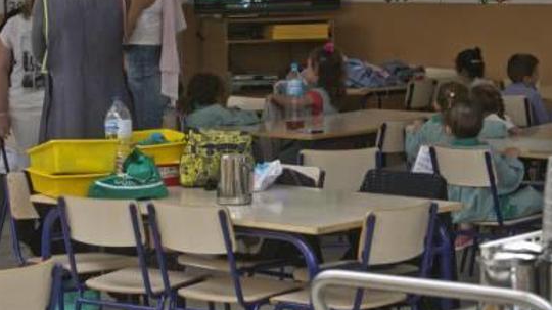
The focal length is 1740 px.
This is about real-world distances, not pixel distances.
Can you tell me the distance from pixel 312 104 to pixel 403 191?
322 cm

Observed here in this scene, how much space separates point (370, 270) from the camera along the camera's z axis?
643 cm

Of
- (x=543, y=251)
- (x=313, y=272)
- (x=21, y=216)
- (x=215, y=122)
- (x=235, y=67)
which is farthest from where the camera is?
(x=235, y=67)

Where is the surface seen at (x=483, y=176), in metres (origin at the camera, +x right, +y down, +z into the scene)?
(0.95, 0.10, 8.02)

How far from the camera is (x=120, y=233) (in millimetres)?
6525

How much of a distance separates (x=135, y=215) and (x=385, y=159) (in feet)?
11.2

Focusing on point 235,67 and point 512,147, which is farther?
point 235,67

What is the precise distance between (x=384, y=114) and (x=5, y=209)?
91.4 inches

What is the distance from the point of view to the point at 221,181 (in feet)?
21.8

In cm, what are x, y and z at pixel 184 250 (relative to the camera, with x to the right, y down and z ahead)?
(-33, 34, 632)

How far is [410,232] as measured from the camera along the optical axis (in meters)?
6.17

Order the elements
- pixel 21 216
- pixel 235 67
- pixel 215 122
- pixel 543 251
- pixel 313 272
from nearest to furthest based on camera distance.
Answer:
1. pixel 543 251
2. pixel 313 272
3. pixel 21 216
4. pixel 215 122
5. pixel 235 67

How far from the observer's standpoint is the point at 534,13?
13186mm

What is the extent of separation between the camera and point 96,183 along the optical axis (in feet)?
22.5

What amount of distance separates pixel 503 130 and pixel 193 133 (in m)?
2.30

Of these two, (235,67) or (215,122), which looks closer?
(215,122)

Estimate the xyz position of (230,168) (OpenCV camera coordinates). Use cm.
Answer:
(-17, 5, 663)

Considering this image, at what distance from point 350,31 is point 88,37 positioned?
23.4 ft

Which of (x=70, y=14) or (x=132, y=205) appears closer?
(x=132, y=205)

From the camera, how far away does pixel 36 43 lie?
25.8ft

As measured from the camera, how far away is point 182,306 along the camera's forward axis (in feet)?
22.7

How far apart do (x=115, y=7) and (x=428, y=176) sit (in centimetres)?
178

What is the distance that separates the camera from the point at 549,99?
11.5 metres
